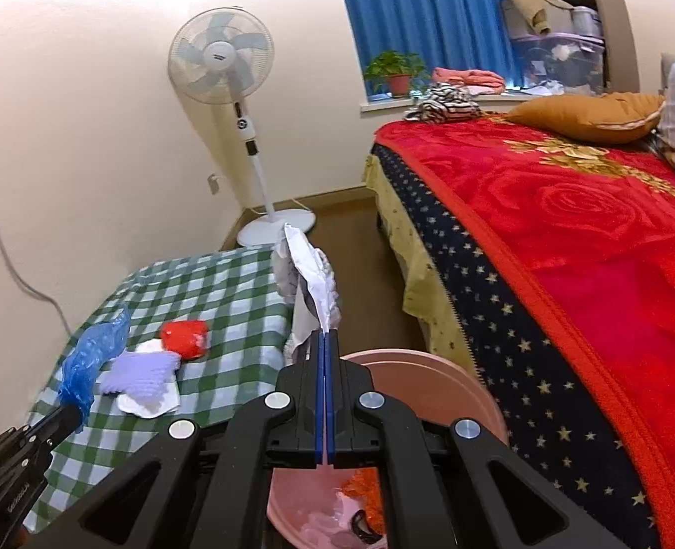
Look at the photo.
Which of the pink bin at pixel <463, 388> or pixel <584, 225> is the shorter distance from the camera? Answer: Pixel <584, 225>
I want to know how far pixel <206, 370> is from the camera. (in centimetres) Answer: 36.2cm
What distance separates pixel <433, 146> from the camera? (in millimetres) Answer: 574mm
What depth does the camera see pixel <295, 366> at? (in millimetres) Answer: 100mm
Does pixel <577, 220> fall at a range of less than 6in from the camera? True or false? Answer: False
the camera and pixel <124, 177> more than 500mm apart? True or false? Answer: True
